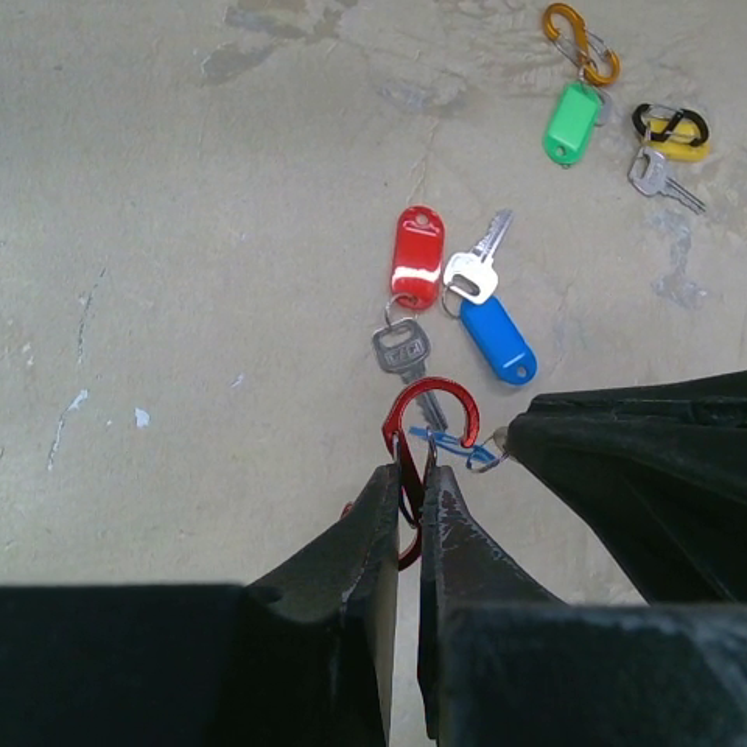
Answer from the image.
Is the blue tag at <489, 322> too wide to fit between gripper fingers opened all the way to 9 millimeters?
Yes
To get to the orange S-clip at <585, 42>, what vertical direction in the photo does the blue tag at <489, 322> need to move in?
Up
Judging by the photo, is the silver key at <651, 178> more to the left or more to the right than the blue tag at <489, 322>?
Right
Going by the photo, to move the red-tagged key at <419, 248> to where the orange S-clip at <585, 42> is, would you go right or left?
Right
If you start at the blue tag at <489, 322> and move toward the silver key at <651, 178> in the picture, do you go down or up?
Up
